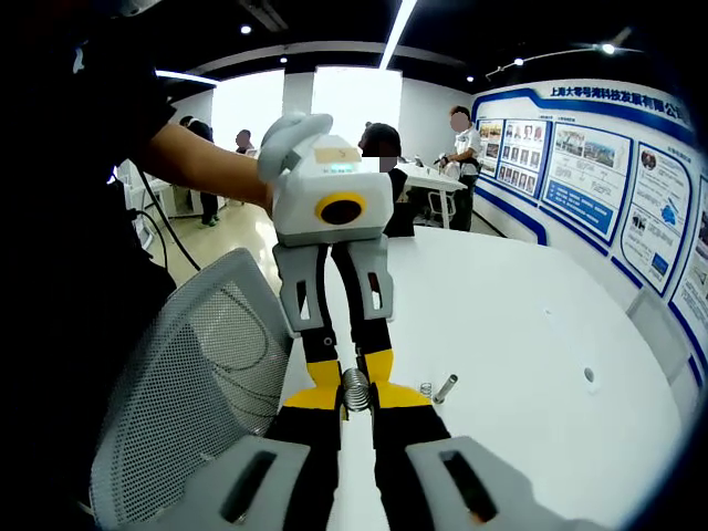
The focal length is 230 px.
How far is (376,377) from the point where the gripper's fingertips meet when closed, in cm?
2.2

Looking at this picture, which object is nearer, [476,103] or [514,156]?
[514,156]

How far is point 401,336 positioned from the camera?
15.15 inches

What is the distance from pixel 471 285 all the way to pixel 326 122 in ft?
1.71

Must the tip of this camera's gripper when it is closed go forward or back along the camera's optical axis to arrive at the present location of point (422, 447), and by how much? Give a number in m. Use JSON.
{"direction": "back", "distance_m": 0.074}

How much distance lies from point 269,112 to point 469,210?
13.751ft

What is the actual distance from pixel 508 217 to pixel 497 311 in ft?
10.74

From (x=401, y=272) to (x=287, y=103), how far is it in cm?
480.5

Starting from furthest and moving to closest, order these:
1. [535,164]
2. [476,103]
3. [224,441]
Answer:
[476,103], [535,164], [224,441]

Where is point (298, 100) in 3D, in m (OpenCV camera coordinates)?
(-1.188, -3.441, 3.579)

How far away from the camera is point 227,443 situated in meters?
0.20

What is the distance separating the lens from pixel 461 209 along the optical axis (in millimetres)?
2443

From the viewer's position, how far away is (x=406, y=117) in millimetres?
3771

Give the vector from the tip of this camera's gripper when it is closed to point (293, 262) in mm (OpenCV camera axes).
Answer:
(-49, -69, 32)

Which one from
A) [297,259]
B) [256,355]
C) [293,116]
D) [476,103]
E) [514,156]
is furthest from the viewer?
[476,103]

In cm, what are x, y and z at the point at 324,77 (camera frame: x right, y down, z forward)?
(-65.6, -384.3, 335.3)

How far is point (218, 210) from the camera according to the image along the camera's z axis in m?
3.25

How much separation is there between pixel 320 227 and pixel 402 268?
457 mm

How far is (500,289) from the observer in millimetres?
526

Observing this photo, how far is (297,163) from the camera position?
116mm

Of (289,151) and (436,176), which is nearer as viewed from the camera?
(289,151)

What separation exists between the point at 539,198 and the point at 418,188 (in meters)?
1.61

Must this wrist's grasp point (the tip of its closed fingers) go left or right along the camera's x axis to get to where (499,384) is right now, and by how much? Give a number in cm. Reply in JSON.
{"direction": "right", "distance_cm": 22.4}

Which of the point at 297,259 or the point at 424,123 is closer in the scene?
the point at 297,259

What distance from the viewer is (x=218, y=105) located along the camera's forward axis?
3421 millimetres

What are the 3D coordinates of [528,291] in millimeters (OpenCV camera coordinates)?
(475, 50, 526)

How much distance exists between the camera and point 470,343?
373 mm
